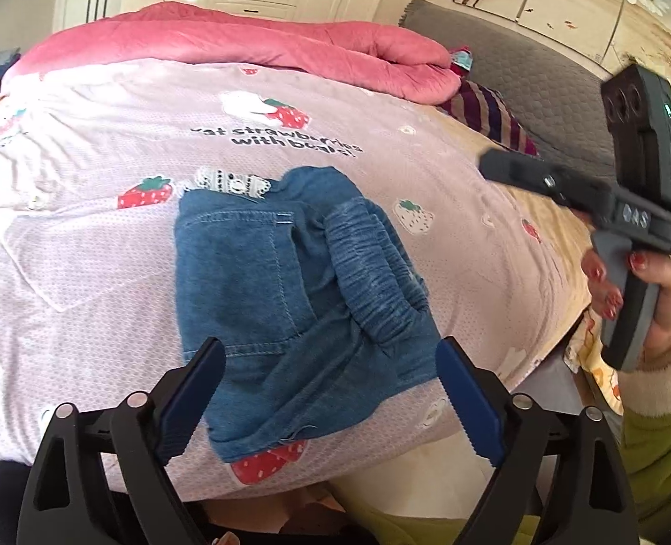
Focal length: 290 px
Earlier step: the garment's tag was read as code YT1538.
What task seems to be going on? Someone seems to be folding a denim garment with hand-held grippers.
How far apart are the pink strawberry bedspread @ (95, 248) and the grey headboard @ (517, 70) in real space, point to point, in inches? Answer in JSON. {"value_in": 67.4}
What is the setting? It is a bedroom, with things laid out on a bed.
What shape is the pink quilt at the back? It is bunched into a long, thick roll.
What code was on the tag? YT1538
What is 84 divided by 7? 12
